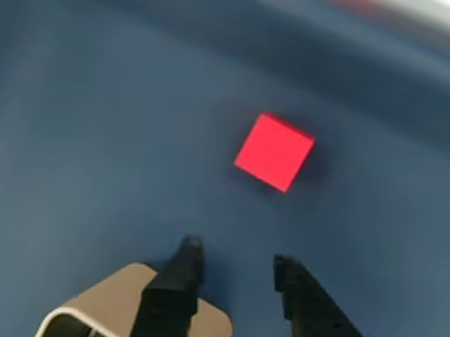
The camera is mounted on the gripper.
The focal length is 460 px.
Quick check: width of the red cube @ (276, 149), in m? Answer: 0.029 m
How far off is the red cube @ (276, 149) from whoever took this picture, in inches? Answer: 8.6 in
